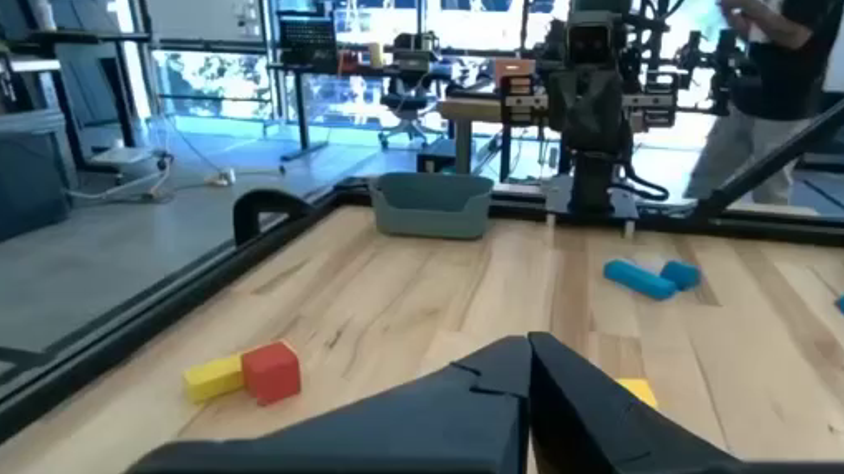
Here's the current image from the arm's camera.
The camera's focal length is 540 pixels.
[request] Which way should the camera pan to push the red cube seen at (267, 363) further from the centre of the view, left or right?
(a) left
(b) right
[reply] b
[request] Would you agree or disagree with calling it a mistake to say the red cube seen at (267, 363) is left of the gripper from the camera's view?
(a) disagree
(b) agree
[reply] a
